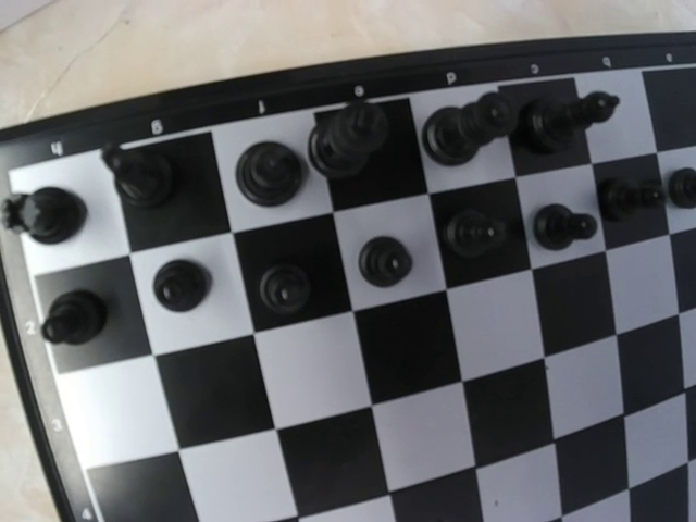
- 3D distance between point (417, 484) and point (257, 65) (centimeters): 15.2
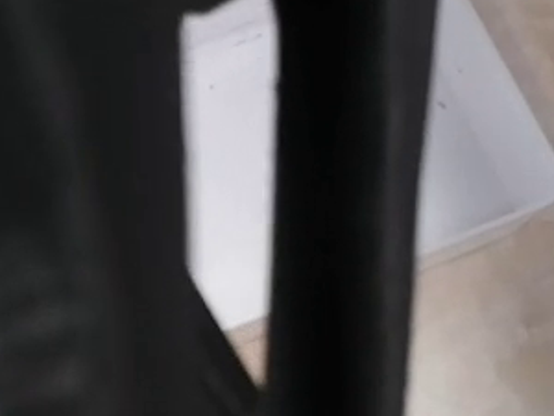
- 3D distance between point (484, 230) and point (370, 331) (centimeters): 21.7
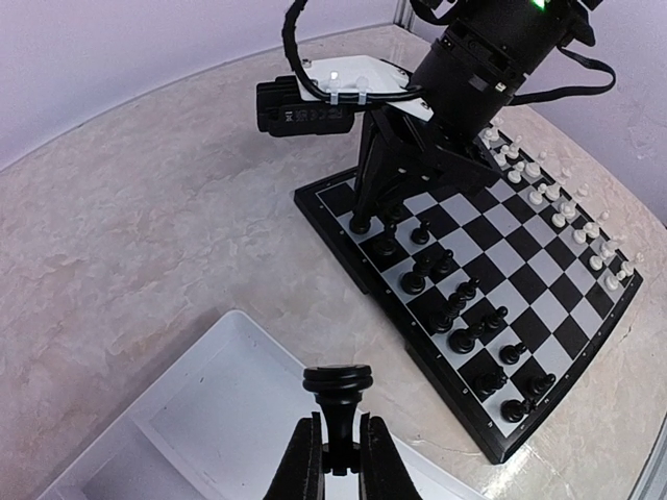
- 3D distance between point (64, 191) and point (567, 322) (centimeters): 51.8
